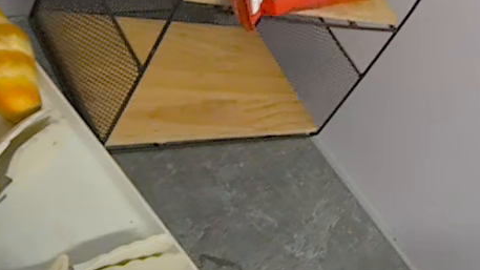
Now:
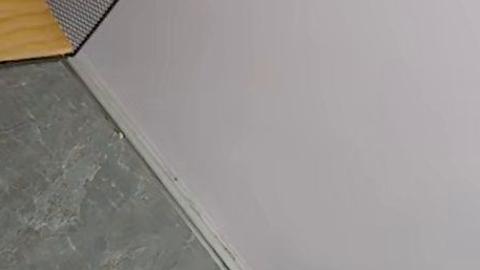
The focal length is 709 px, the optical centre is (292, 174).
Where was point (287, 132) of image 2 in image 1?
out of view
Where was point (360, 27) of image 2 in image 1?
out of view
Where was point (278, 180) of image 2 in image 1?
out of view
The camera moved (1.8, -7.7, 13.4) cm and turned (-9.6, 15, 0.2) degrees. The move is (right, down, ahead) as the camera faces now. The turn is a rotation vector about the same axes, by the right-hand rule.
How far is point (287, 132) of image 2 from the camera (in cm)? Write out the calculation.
Match in image 1: out of view, so can't triangulate
Depth ≈ 65.8 cm
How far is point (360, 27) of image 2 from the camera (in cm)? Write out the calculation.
Match in image 1: out of view, so can't triangulate
Depth ≈ 60.4 cm
